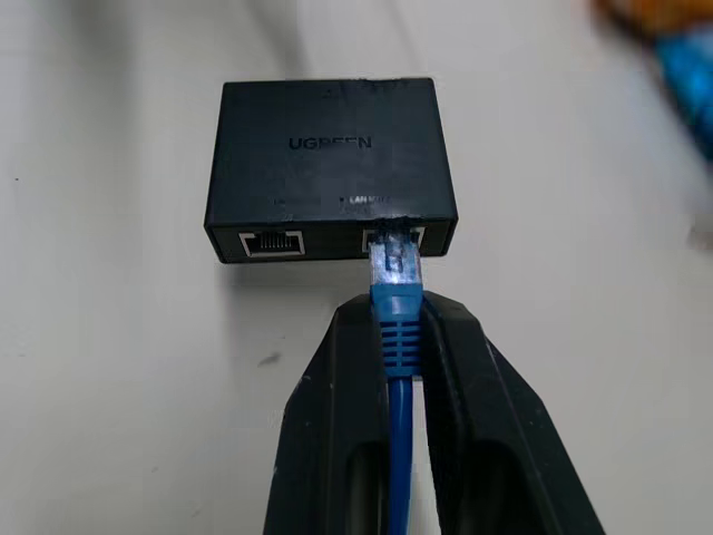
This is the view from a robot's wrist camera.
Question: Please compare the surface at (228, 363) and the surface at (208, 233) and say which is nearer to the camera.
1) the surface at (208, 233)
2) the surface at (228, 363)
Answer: 1

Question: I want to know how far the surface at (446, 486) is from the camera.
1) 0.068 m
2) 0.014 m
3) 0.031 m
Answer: 1

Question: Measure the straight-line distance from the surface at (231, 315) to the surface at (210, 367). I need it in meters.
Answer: 0.017 m

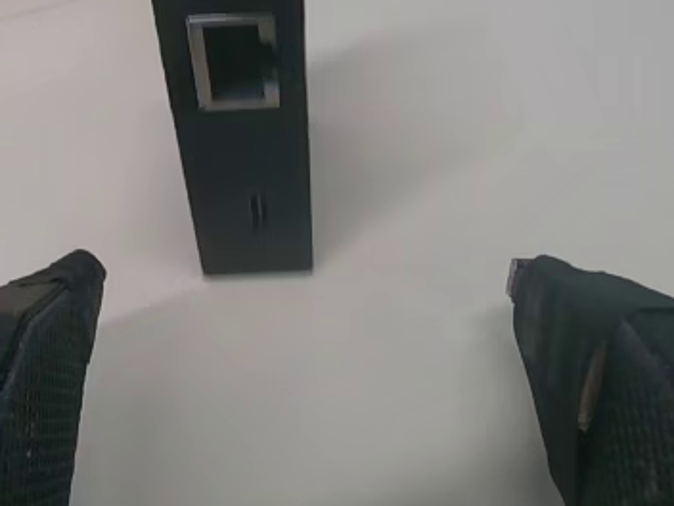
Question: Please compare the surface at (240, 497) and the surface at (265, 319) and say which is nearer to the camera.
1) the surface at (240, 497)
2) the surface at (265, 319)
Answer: 1

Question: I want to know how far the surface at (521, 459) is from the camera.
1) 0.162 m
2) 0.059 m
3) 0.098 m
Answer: 3

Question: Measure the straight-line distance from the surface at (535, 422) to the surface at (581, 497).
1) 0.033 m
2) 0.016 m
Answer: 2

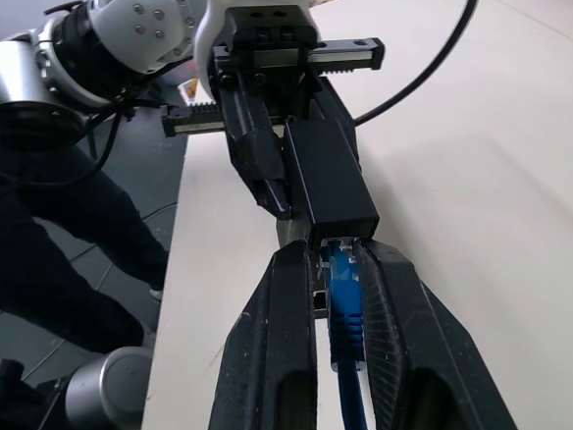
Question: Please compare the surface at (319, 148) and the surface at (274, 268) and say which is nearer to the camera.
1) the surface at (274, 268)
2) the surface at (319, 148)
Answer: 1

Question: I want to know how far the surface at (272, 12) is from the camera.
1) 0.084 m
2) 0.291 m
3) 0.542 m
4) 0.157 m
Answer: 4

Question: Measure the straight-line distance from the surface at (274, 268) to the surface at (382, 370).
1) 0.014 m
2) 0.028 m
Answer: 2

